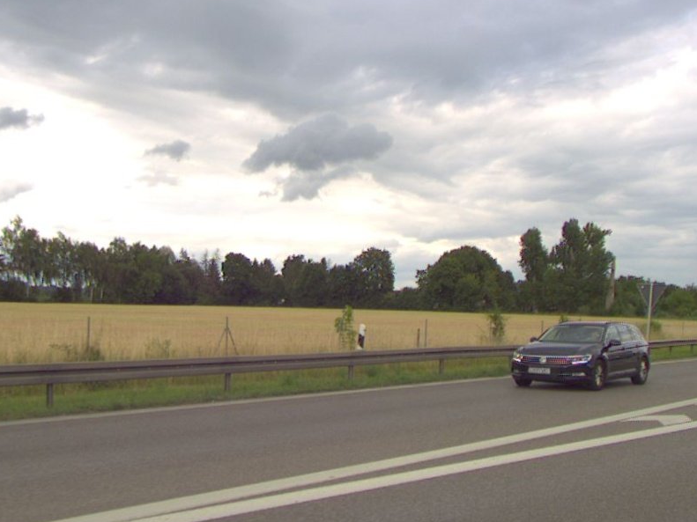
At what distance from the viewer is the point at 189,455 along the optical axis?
8.88 meters

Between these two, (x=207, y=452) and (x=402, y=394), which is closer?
(x=207, y=452)

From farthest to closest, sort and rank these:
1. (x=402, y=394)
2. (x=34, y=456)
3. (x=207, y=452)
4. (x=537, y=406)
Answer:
(x=402, y=394) > (x=537, y=406) > (x=207, y=452) > (x=34, y=456)

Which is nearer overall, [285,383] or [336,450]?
[336,450]

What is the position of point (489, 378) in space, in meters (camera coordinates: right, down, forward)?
(3.13, 2.60, 20.57)

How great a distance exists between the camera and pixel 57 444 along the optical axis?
362 inches

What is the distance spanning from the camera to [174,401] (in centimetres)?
1409

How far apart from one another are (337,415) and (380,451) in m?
3.24

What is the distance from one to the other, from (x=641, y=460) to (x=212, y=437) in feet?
15.2

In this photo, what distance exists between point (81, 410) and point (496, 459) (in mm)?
6269

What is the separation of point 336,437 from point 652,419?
17.6 feet

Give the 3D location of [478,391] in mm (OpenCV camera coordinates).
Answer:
(2500, 2463, 17682)

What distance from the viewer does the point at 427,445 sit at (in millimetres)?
10187

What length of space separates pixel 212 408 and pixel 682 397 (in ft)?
29.0

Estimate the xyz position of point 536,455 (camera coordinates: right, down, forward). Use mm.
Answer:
(1956, 1996, 9631)

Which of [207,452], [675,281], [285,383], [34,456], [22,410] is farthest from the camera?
[675,281]

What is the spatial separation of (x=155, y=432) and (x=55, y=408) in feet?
8.93

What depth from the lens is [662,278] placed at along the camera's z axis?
38.7 metres

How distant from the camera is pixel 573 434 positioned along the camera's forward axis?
452 inches

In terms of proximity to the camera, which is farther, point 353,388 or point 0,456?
point 353,388

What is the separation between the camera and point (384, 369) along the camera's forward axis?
21759 mm

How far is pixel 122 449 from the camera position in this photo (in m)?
9.02

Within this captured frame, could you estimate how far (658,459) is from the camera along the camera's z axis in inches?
382
